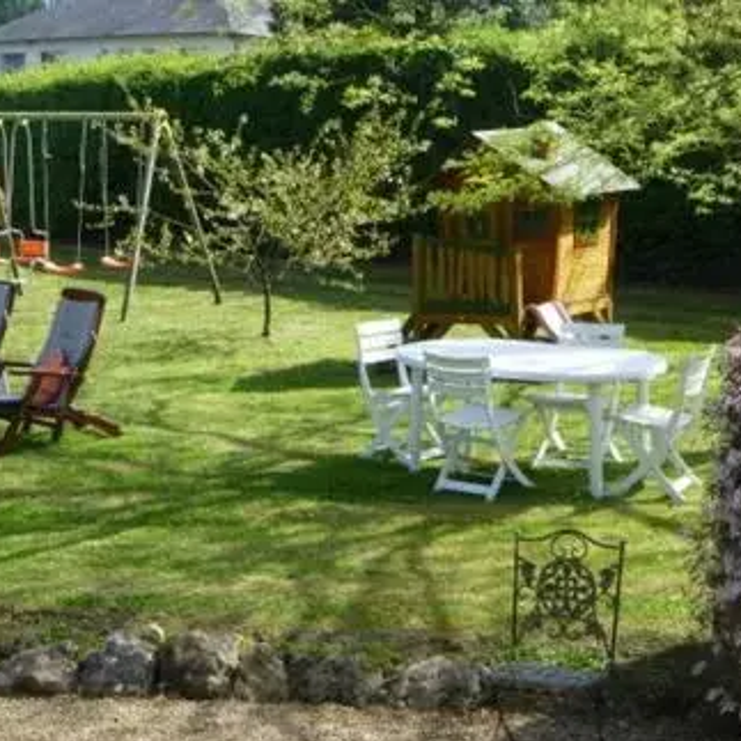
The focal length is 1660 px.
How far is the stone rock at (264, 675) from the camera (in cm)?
614.8
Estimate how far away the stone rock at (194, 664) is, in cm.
617.2
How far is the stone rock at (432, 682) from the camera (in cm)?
597.7
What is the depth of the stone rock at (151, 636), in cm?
646.9
